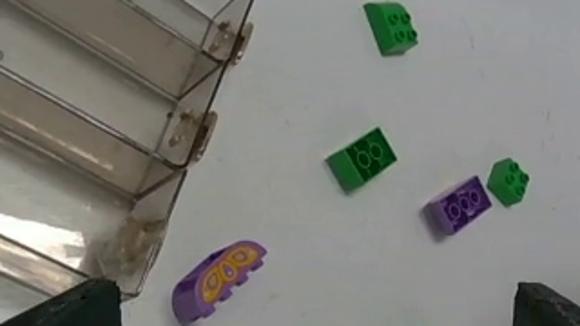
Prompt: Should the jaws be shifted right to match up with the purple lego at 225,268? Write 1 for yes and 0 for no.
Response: 0

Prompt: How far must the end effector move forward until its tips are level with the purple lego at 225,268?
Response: roughly 170 mm

